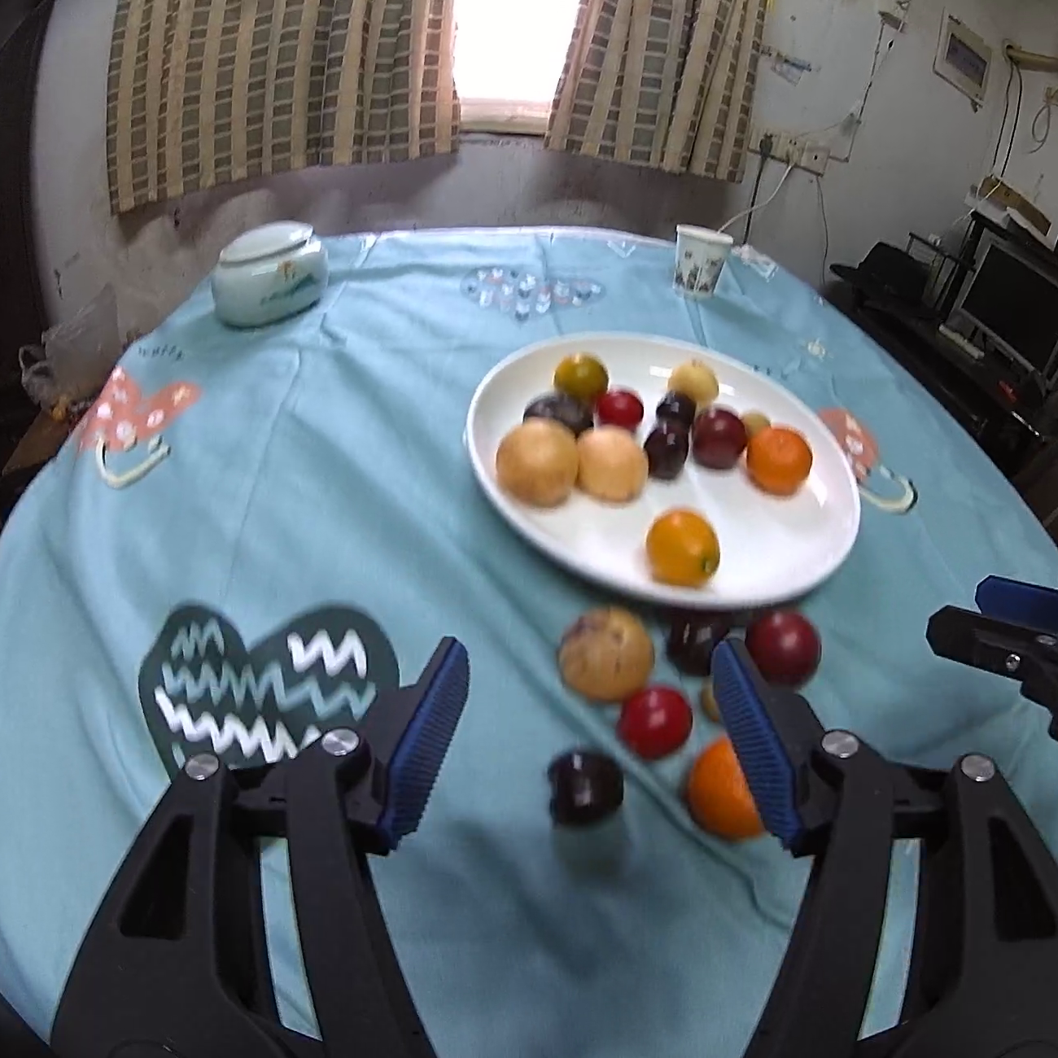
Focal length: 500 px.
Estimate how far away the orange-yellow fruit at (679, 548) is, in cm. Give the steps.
Real span: about 3.6 cm
Edge pixels: (645, 548), (719, 548)
Span in pixels = 719 - 645 = 74 px
Distance = focal length * real span / span in pixels = 500 * 3.6 / 74 = 24.3 cm
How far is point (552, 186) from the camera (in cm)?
100.3
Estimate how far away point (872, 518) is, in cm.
33.5
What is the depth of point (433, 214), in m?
0.988
